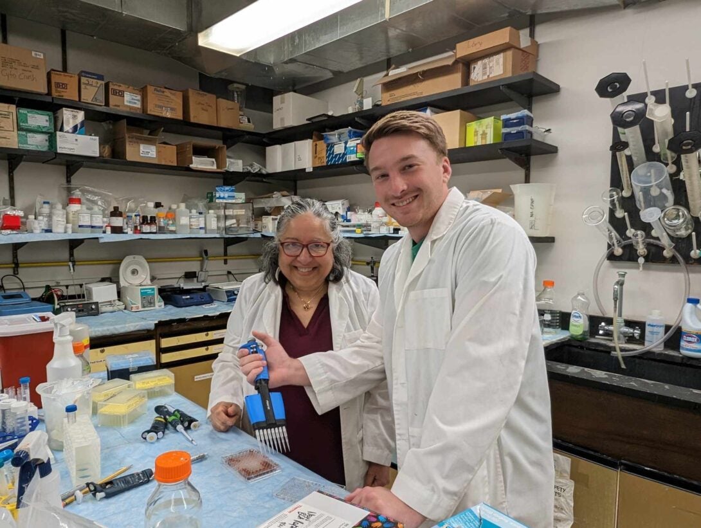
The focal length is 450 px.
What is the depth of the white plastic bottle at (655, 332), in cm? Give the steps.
Opposite edges: (656, 309), (654, 350)
Real span: about 19.7 cm
Span in pixels = sqrt((656 - 654)^2 + (350 - 309)^2) = 41 px
Depth = focal length * real span / span in pixels = 450 * 19.7 / 41 = 216.2 cm
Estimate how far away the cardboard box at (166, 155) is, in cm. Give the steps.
Opposite edges: (165, 142), (165, 165)
Real span: about 16.9 cm
Span in pixels = 165 - 142 = 23 px
Depth = focal length * real span / span in pixels = 450 * 16.9 / 23 = 330.7 cm
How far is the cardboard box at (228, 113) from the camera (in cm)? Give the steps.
Opposite edges: (228, 100), (228, 128)
Real span: about 23.4 cm
Span in pixels = 128 - 100 = 28 px
Depth = focal length * real span / span in pixels = 450 * 23.4 / 28 = 376.1 cm
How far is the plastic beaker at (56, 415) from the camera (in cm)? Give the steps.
Opposite edges: (61, 380), (61, 450)
Real span: about 18.4 cm
Span in pixels = 450 - 380 = 70 px
Depth = focal length * real span / span in pixels = 450 * 18.4 / 70 = 118.3 cm
